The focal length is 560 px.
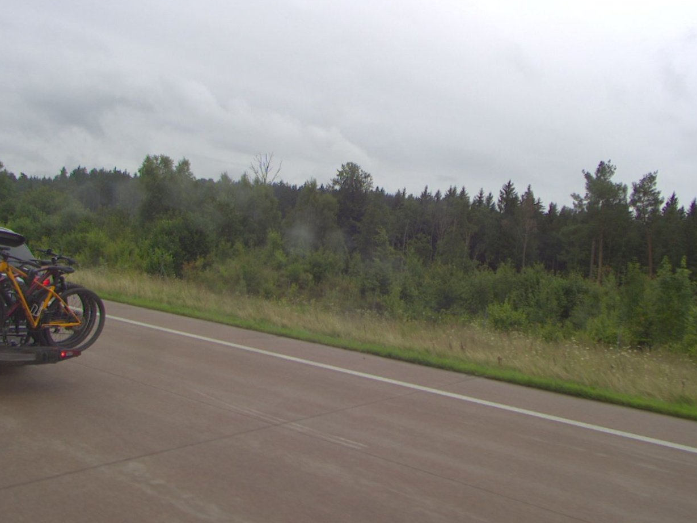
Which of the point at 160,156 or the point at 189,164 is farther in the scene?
the point at 189,164

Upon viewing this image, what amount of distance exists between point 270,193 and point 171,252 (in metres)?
39.8

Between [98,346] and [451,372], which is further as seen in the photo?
[451,372]

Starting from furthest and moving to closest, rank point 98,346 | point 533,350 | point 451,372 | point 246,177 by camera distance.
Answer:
point 246,177
point 533,350
point 451,372
point 98,346

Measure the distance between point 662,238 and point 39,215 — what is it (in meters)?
71.5

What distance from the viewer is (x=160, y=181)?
66162 mm

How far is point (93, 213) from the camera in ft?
174

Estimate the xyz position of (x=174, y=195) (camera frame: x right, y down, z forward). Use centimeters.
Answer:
(-2098, -760, 6767)

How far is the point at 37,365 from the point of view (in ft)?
16.0

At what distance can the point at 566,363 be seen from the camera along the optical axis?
15457 mm

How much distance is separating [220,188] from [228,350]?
64.2 m

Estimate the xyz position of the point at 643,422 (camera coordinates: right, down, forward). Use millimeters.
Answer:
(4571, 2407, 8620)

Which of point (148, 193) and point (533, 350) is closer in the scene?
point (533, 350)

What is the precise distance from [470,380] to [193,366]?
17.3 feet

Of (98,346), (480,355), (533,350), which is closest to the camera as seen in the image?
(98,346)

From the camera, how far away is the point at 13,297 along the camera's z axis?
4.33m

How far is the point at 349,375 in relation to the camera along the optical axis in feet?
31.1

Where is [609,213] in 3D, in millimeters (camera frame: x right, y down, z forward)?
(33125, -5865, 71518)

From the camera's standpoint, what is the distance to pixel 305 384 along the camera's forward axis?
8.10 m

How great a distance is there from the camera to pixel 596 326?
26.0 meters

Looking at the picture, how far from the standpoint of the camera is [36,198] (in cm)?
6455

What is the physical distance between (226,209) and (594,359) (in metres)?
51.4

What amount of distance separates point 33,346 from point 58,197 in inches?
2772
